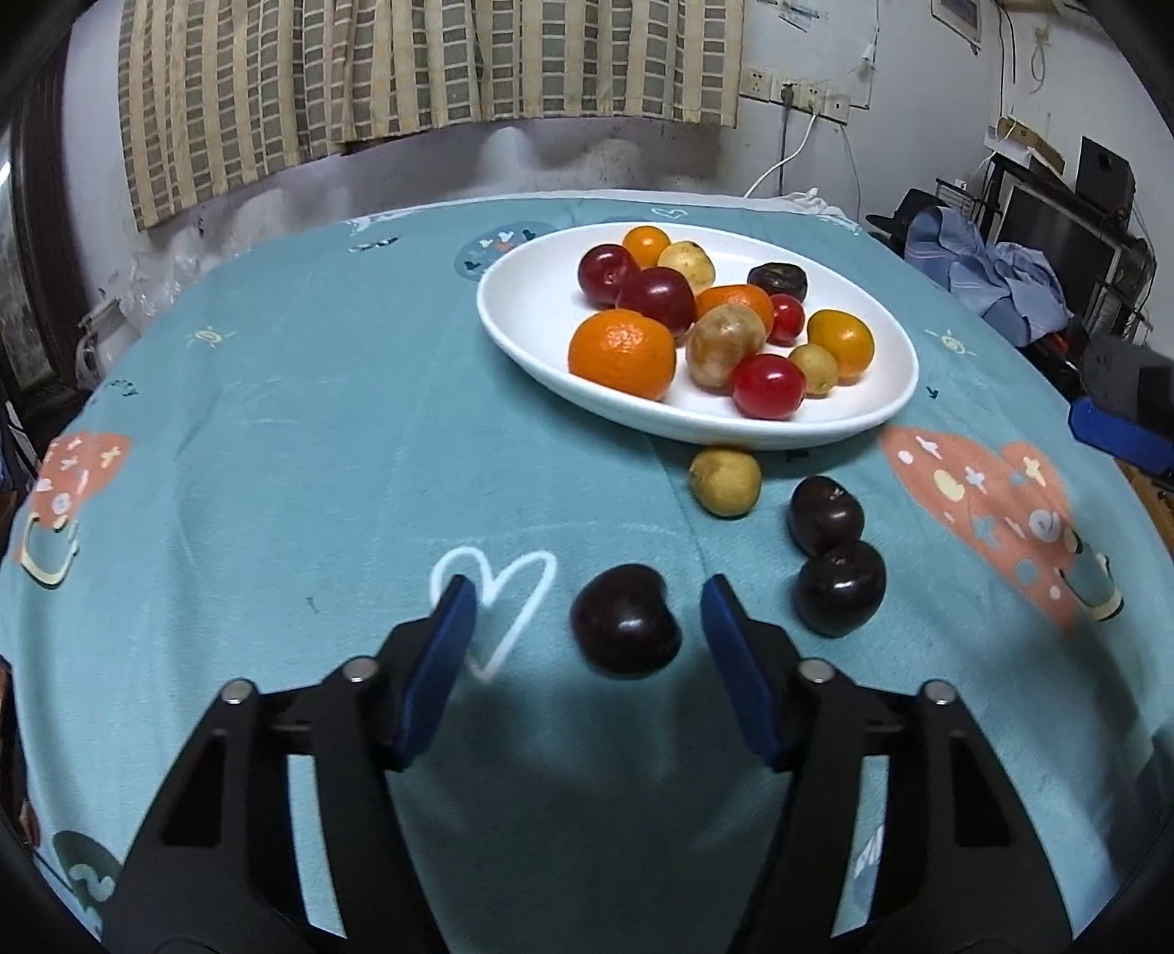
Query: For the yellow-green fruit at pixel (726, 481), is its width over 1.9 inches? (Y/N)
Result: N.
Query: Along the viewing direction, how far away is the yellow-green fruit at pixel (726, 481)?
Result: Close to 6.1 inches.
